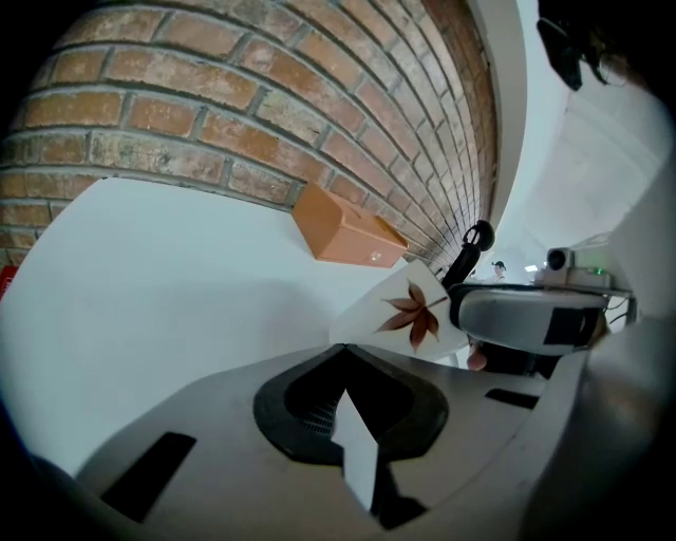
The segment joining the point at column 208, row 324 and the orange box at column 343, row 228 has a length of 0.187 m.
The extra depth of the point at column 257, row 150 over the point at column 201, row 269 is 0.077 m.
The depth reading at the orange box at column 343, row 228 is 0.217 m.
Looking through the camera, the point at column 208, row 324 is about 0.096 m away.
